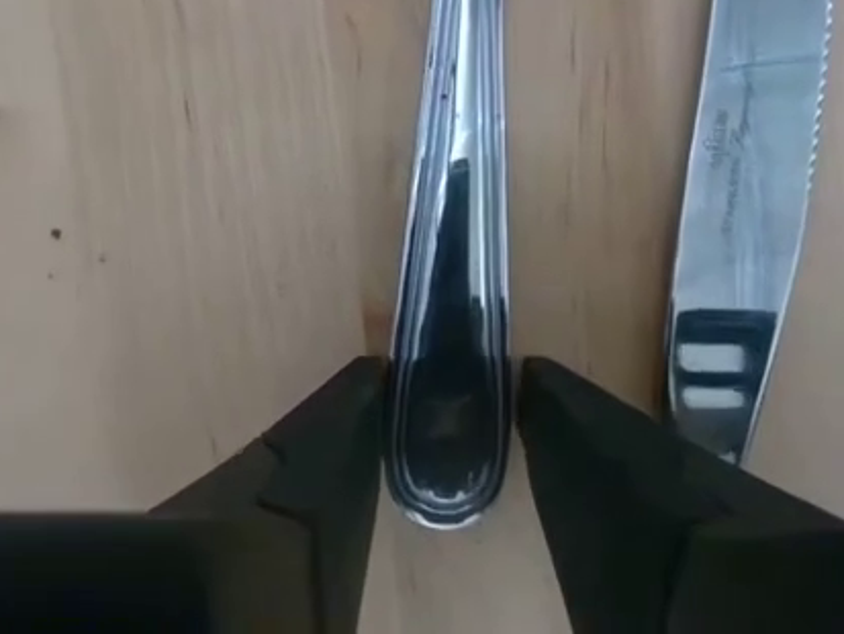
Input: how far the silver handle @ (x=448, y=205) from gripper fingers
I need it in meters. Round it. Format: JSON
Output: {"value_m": 0.04}
